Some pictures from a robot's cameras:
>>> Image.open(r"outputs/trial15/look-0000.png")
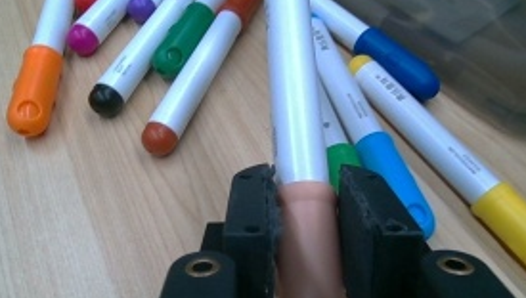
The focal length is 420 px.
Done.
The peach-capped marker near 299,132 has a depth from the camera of 104 mm.
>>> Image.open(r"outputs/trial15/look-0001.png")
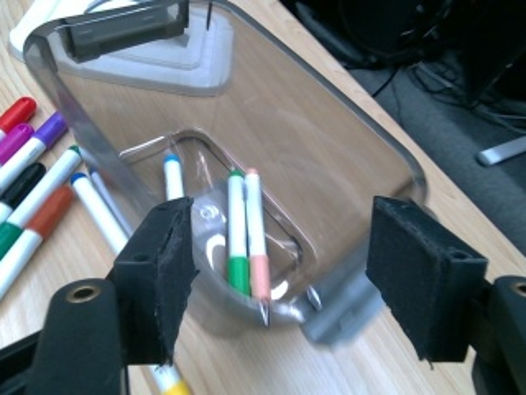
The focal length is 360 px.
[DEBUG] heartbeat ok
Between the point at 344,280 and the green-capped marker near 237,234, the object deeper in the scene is the green-capped marker near 237,234.
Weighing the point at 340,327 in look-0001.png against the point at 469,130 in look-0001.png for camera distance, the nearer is the point at 340,327 in look-0001.png.
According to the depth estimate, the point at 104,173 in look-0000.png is 179 mm from the camera.
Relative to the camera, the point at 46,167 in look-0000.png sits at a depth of 180 mm.
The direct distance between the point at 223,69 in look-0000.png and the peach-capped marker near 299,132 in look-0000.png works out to 123 mm.
